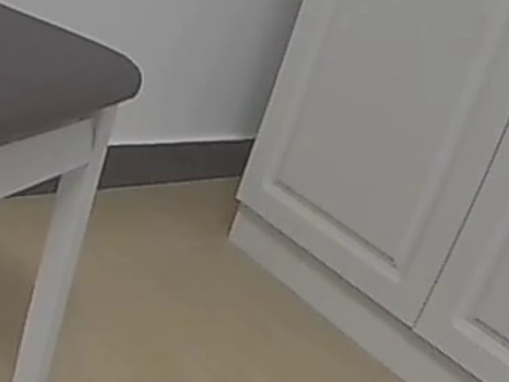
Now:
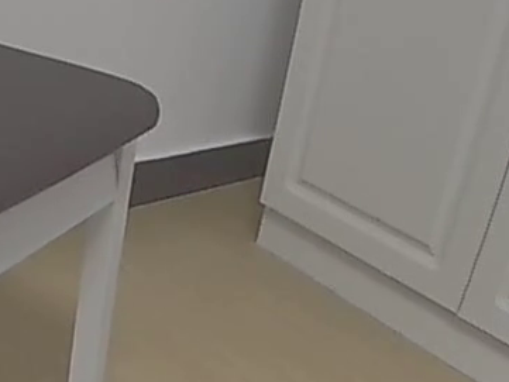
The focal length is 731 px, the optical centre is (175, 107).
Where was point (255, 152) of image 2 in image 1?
[236, 151]
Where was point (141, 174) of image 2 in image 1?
[119, 152]
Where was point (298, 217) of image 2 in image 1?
[270, 217]
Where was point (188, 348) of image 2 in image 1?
[146, 329]
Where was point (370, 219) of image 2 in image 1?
[340, 227]
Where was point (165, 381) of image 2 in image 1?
[119, 357]
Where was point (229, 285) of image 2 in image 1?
[195, 275]
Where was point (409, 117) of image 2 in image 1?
[390, 132]
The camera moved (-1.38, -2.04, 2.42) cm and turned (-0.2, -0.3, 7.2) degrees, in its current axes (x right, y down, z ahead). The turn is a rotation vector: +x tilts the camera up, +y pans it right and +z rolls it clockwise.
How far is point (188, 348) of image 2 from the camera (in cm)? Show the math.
In image 1: (146, 329)
Lens distortion: too large to triangulate
Estimated depth ~ 97.0 cm
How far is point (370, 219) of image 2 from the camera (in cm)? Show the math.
In image 1: (340, 227)
Lens distortion: small
Without the rotation = (340, 227) rotated by (0.2, 0.3, -7.2) degrees = (358, 203)
Disparity in y = 203 - 219 = -16 px
Pixels from centre = 203 - 107 = 96 px
Depth = (focal length * move down - pixels from centre * move ahead) / disparity = (731 * (-2.04) - 96 * 2.42) / (-16) = (-1491.24 - 232.32) / (-16) = -1723.56 / (-16) = 107.7 cm
